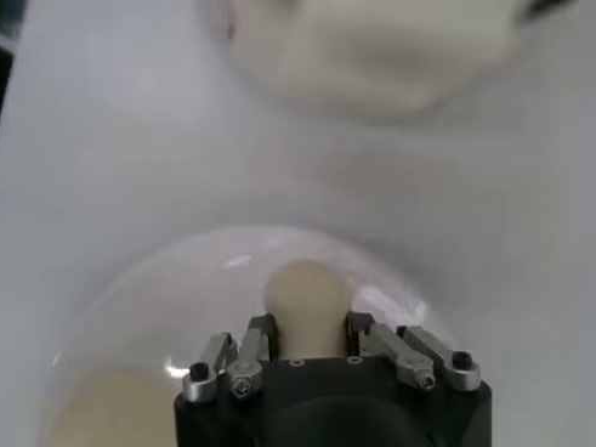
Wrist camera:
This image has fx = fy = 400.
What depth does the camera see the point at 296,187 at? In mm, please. Depth: 351 mm.
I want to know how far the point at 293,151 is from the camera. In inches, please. 14.0 in or so.
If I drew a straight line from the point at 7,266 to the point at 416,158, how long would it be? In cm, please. Estimated: 35.4 cm.
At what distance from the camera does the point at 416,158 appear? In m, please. 0.375 m, roughly.
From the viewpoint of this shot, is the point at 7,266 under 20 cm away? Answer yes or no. no
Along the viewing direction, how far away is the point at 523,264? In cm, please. 37.7 cm from the camera.
